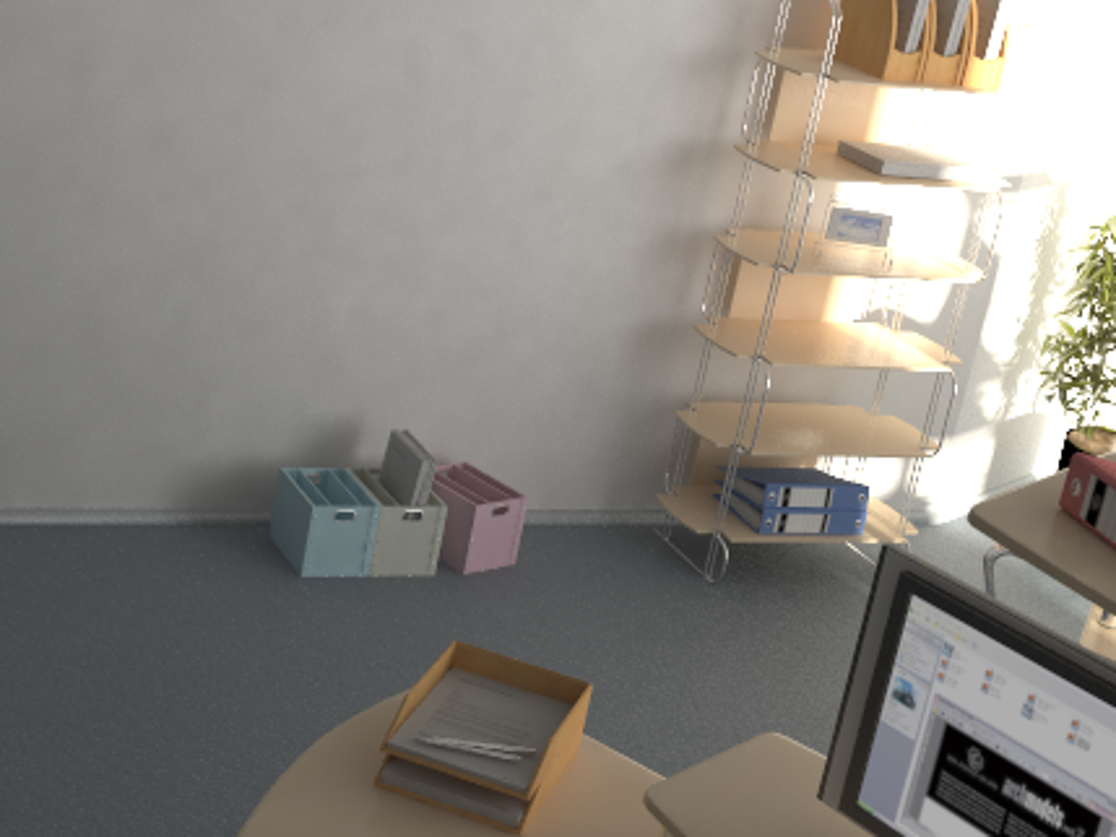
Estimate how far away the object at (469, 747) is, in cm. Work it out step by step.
Opposite edges: (419, 741), (531, 755)
Actual size ≈ 16.3 cm
Size in the image = √((531 − 419)² + (755 − 741)²) = 113 px
Focal length ≈ 2310 px
Depth = focal length × actual size / size in the image = 2310 × 16.3 / 113 = 333.2 cm
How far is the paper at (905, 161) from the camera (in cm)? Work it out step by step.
Opposite edges: (840, 157), (988, 171)
Actual size ≈ 38.7 cm
Size in the image = √((988 − 840)² + (171 − 157)²) = 149 px
Depth = focal length × actual size / size in the image = 2310 × 38.7 / 149 = 600.0 cm
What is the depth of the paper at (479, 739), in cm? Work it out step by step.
Opposite edges: (402, 722), (539, 767)
Actual size ≈ 21.5 cm
Size in the image = √((539 − 402)² + (767 − 722)²) = 144 px
Depth = focal length × actual size / size in the image = 2310 × 21.5 / 144 = 344.9 cm
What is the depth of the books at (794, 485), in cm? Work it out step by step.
Opposite edges: (736, 486), (869, 491)
Actual size ≈ 36.1 cm
Size in the image = √((869 − 736)² + (491 − 486)²) = 133 px
Depth = focal length × actual size / size in the image = 2310 × 36.1 / 133 = 627.0 cm
